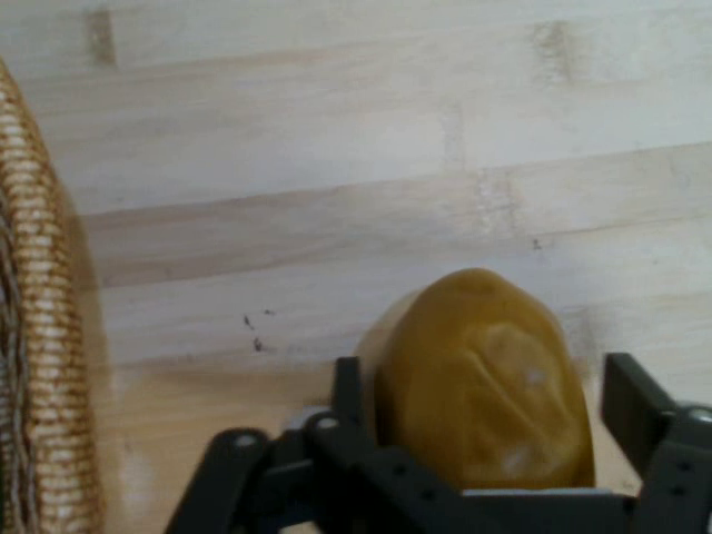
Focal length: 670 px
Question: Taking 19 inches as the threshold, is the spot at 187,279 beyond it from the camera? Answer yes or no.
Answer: No

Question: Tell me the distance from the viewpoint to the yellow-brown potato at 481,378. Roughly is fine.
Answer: 6 inches

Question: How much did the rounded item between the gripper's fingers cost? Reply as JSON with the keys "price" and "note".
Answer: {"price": null, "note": "The price can't be told from the photo."}

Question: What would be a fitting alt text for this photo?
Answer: A black robotic gripper reaches around a yellow-brown, rounded object on a pale wooden surface.

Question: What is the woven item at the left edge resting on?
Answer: The woven item is on a light wooden surface.

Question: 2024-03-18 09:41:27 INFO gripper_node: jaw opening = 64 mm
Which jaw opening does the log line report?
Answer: 64 mm

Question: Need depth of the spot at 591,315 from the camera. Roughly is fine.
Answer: 9 inches

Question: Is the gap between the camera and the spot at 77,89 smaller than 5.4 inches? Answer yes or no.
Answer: No

